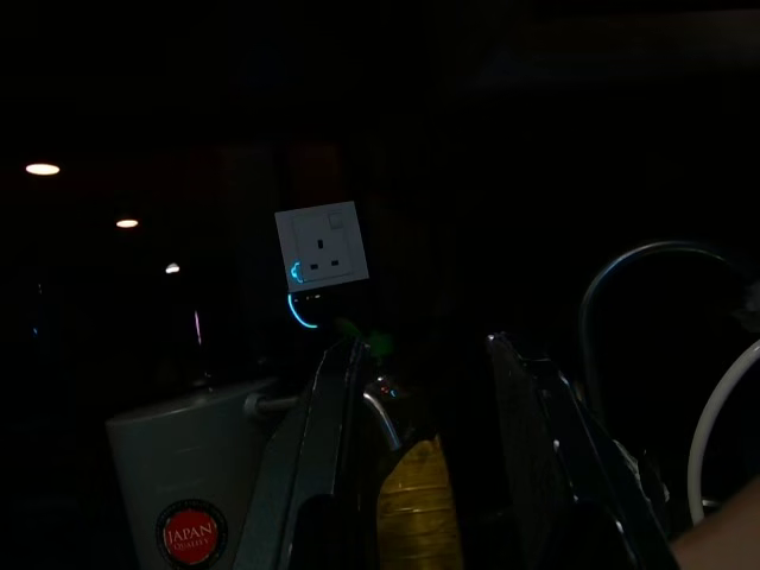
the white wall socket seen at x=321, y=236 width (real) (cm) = 8.1
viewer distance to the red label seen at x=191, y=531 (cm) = 32.4
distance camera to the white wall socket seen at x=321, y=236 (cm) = 49.8
